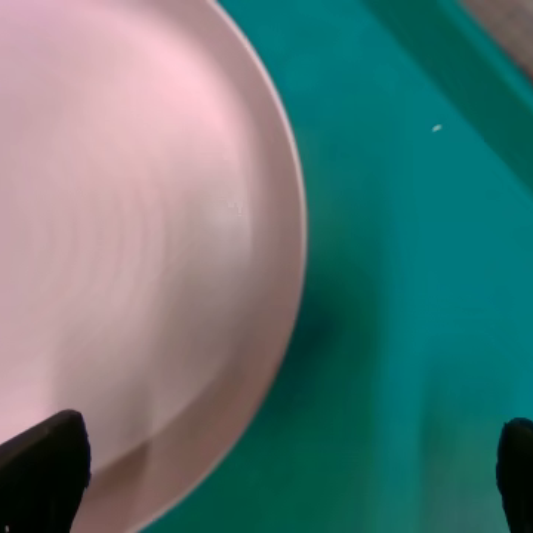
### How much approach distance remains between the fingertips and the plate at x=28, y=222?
About 6.9 cm

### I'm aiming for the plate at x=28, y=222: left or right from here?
Left

